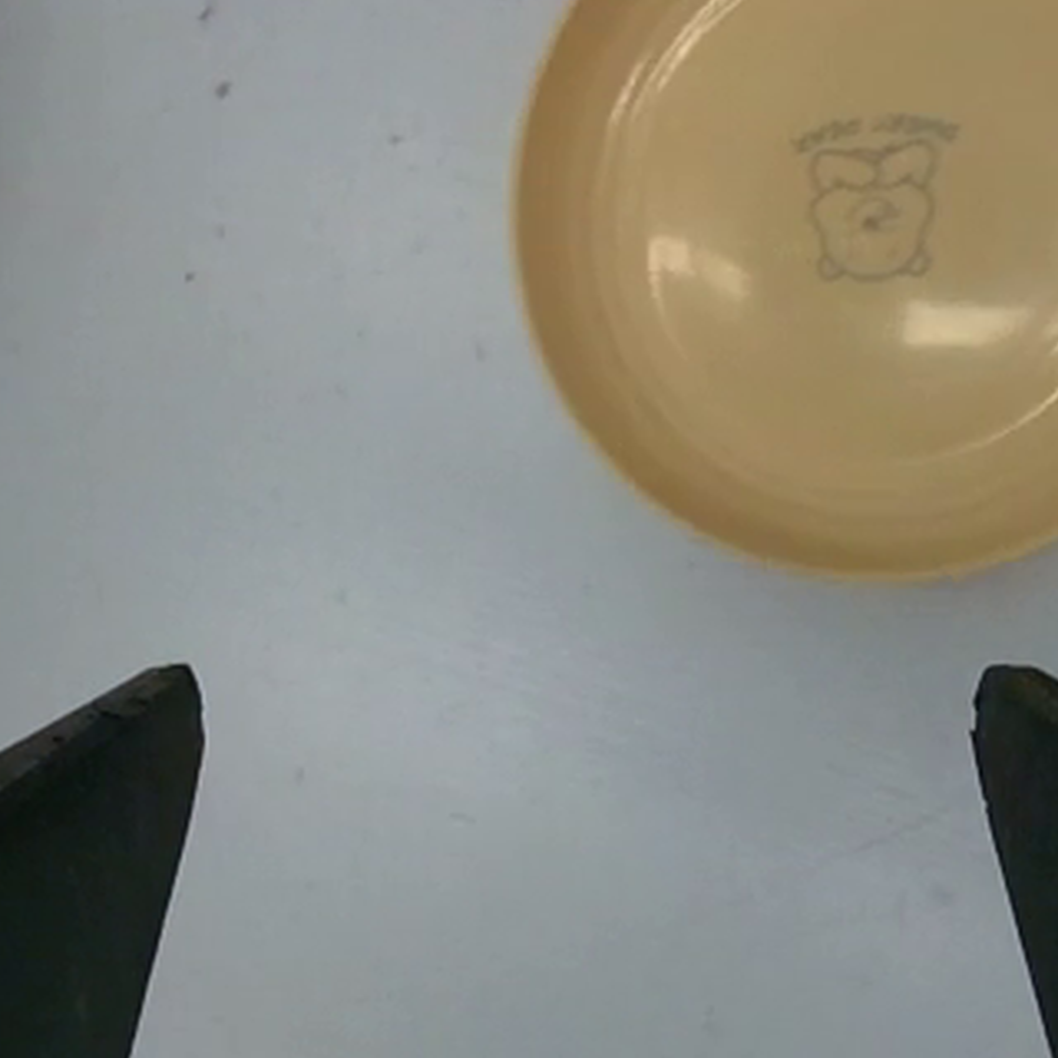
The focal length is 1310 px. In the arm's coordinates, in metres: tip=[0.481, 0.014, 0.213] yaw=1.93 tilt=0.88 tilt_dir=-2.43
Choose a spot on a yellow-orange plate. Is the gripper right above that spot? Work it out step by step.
Yellow-orange plate: pixel (907, 150)
Where the gripper would land: (899, 553)
Gap right in the image ≈ 0.001 m
Gap up in the image ≈ 0.106 m
Image right, in the arm's axes = (cos(yaw), sin(yaw)) = (cos(1.93), sin(1.93)) = (-0.352, 0.936)
Image up, in the arm's axes = (-sin(yaw), cos(yaw)) = (-0.936, -0.352)
Move = gap right × image right + gap up × image up = 0.001 × (-0.352, 0.936) + 0.106 × (-0.936, -0.352) = (-0.100, -0.036) m
Goal = tip + move = (0.481, 0.014) + (-0.100, -0.036) = (0.381, -0.022) m
Distance to move = √((-0.100)² + (-0.036)²) = 0.106 m
Lined up (within 0.02 m)? 0.106 ≥ 0.02, so no
